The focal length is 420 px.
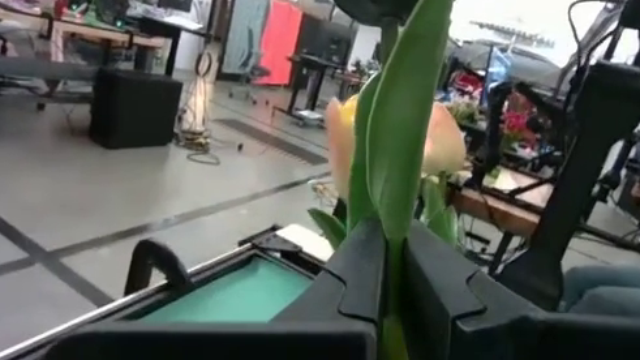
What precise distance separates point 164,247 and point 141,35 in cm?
319.3

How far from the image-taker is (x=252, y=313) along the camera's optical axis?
516 mm

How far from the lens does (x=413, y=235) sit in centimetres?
8.9

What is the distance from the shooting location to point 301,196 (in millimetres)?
3244

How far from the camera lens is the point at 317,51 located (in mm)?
5224

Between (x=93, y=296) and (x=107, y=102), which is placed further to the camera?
(x=107, y=102)

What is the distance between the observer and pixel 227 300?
529 mm

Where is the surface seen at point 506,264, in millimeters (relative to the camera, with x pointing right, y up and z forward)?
(222, -100, 488)

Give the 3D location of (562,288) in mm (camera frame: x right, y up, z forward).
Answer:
(274, -123, 459)

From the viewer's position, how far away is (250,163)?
11.825 ft

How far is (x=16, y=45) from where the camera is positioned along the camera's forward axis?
113.59 inches

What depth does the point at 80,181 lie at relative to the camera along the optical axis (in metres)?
2.575

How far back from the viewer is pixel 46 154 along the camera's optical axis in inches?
110.59

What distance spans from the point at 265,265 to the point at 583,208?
42.1cm

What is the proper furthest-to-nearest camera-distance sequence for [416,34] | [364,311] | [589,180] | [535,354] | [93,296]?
[93,296], [589,180], [416,34], [364,311], [535,354]

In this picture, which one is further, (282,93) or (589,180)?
(282,93)

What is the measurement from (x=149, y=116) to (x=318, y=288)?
349.2 cm

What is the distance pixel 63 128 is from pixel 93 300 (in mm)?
2066

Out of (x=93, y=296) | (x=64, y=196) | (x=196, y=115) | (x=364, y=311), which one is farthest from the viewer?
(x=196, y=115)

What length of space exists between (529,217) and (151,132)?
2.857m

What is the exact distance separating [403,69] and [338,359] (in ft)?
0.243

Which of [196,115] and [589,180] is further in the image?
[196,115]

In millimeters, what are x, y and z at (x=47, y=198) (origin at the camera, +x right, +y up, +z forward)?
(-1422, -97, 2314)
